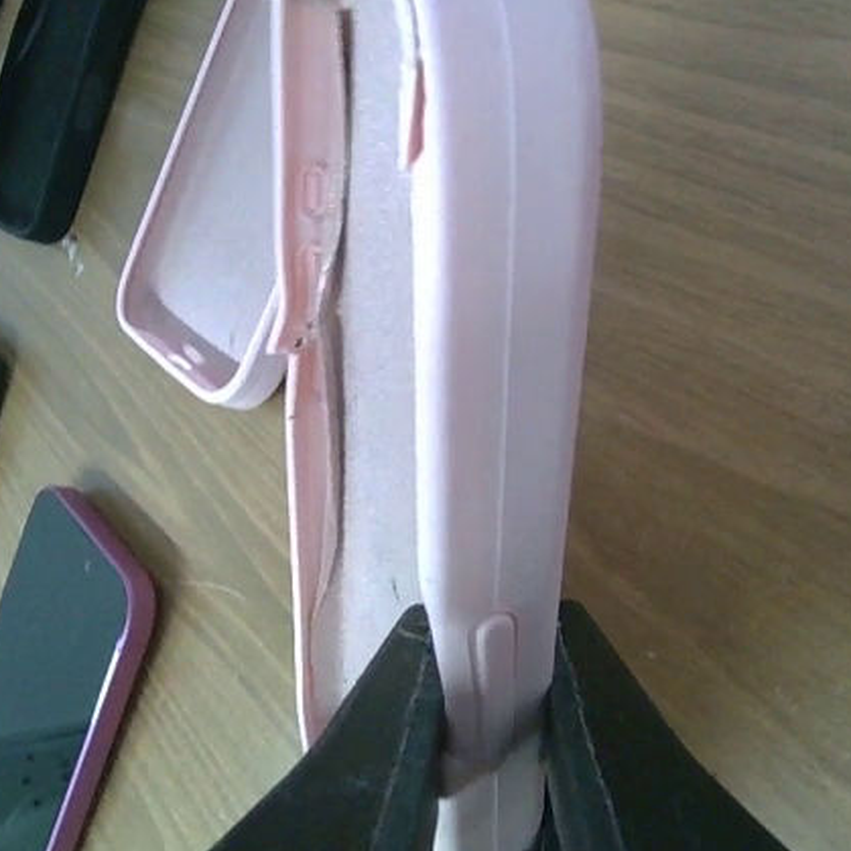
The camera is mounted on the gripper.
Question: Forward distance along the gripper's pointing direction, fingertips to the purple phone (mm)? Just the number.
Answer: 94

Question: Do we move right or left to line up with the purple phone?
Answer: left

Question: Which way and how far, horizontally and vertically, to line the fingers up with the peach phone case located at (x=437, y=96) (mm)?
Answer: 4 left, 65 up

